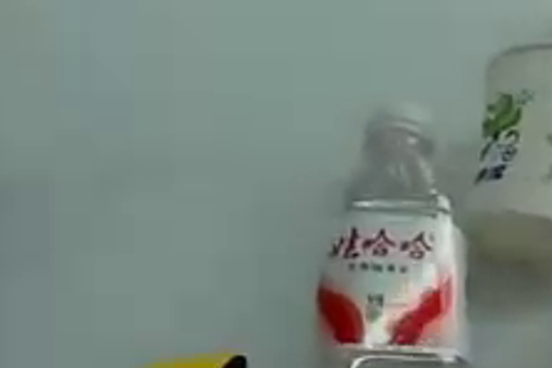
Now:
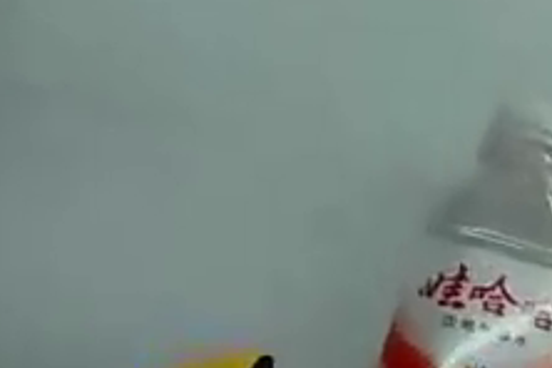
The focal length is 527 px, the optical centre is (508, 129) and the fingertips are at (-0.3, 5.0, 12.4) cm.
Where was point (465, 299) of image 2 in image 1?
[359, 250]
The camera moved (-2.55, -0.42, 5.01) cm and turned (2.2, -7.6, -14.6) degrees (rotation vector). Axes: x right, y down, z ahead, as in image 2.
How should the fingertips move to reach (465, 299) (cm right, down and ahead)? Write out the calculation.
Match in image 1: (359, 250)
Lens distortion: small
With the camera's turn undone = (359, 250) rotated by (-2.2, 7.6, 14.6) degrees = (403, 235)
Disparity in y = 235 - 299 = -64 px
Pixels from centre = 235 - 129 = 106 px
Depth = (focal length · move down - pixels from centre · move ahead) / disparity = (527 · (-0.42) - 106 · 5.01) / (-64) = (-221.34 - 531.06) / (-64) = -752.4 / (-64) = 11.8 cm
Right of the camera ≈ -1.0 cm
Down from the camera ≈ 4.0 cm
Offset = (right, down, depth) - fingertips = (-1.0, 4.0, 11.8) - (-0.3, 5.0, 12.4) = (-0.7, -1.0, -0.6) cm
Between the fingers? maybe
